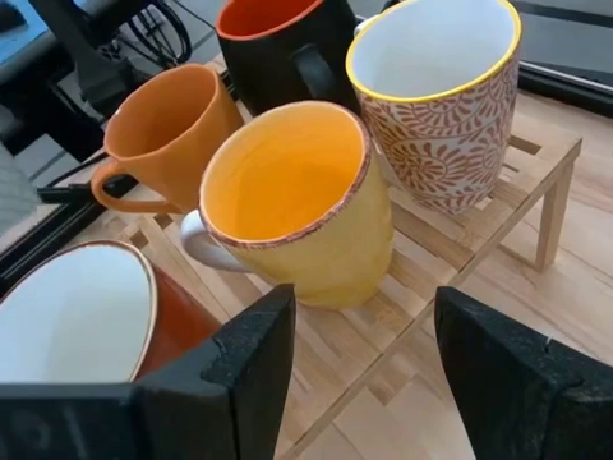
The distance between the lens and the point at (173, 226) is 36 cm.
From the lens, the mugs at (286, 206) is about 24 cm away.
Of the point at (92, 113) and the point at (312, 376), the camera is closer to the point at (312, 376).
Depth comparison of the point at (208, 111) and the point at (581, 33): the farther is the point at (581, 33).
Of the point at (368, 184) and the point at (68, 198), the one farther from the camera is the point at (68, 198).
